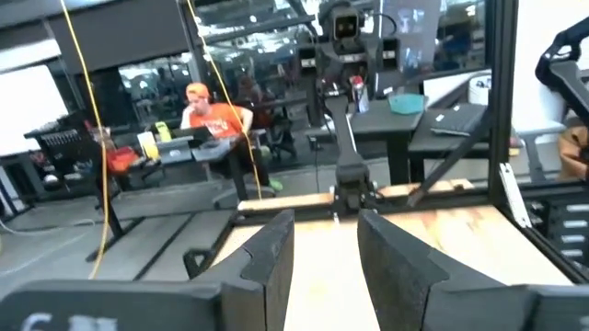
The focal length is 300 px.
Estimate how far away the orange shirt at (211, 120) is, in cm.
283.5
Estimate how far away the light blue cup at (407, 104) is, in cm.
128.3
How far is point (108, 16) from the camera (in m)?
3.420
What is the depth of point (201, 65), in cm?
359.5
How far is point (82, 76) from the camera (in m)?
3.631
